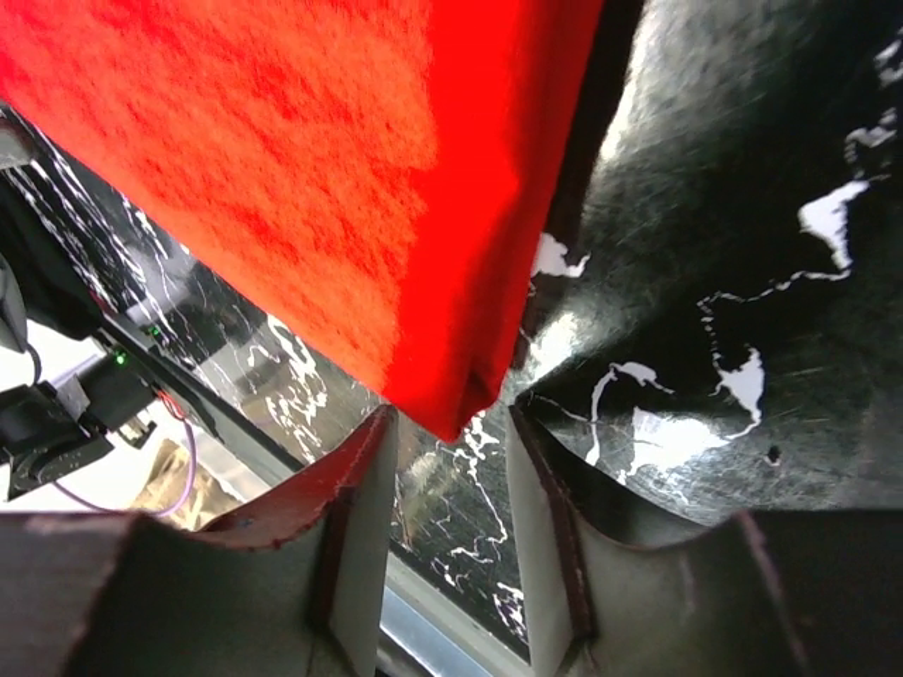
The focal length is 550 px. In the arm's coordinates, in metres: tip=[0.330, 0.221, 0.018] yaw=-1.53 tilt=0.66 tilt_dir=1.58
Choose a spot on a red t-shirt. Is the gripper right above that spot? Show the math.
Red t-shirt: pixel (282, 169)
Going straight down, the gripper lands at: (476, 388)
Offset right in the picture ~ -0.038 m
Offset up in the picture ~ 0.063 m
Picture right, in the arm's axes = (cos(yaw), sin(yaw)) = (cos(-1.53), sin(-1.53)) = (0.041, -0.999)
Picture up, in the arm's axes = (-sin(yaw), cos(yaw)) = (0.999, 0.041)
Move = offset right * picture right + offset up * picture up = -0.038 * (0.041, -0.999) + 0.063 * (0.999, 0.041) = (0.061, 0.041) m
New position = tip + move = (0.330, 0.221) + (0.061, 0.041) = (0.391, 0.262) m
Distance to move = sqrt(0.061**2 + 0.041**2) = 0.073 m
Lined up (within 0.02 m)? 0.073 >= 0.02, so no
